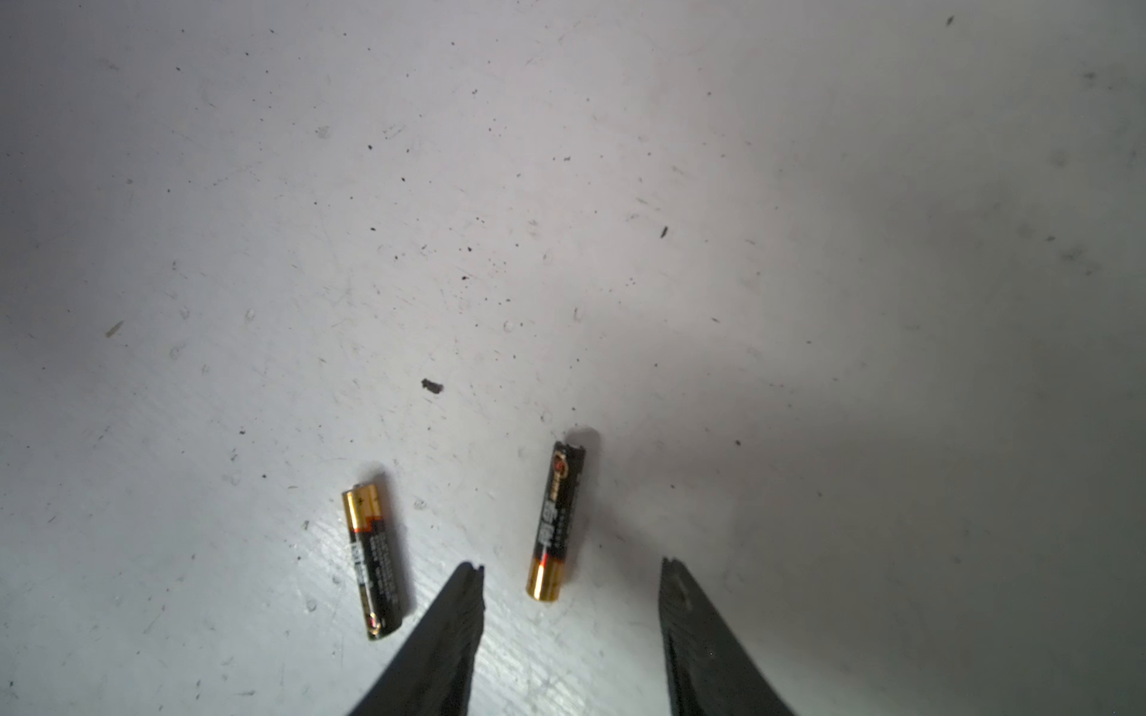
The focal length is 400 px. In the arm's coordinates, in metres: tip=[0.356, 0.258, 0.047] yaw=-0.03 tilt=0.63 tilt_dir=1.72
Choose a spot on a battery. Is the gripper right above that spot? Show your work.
Battery: pixel (547, 568)
Where the gripper would land: (581, 538)
Error right in the picture ~ -0.010 m
Error up in the picture ~ -0.005 m
Picture right, in the arm's axes = (cos(yaw), sin(yaw)) = (cos(-0.03), sin(-0.03)) = (1.000, -0.030)
Picture up, in the arm's axes = (-sin(yaw), cos(yaw)) = (0.030, 1.000)
Move = error right * picture right + error up * picture up = -0.010 * (1.000, -0.030) + (-0.005) * (0.030, 1.000) = (-0.010, -0.005) m
Target = tip + move = (0.356, 0.258) + (-0.010, -0.005) = (0.346, 0.253) m
Distance to move = sqrt((-0.010)**2 + (-0.005)**2) = 0.011 m
Lined up (within 0.02 m)? 0.011 < 0.02, so yes
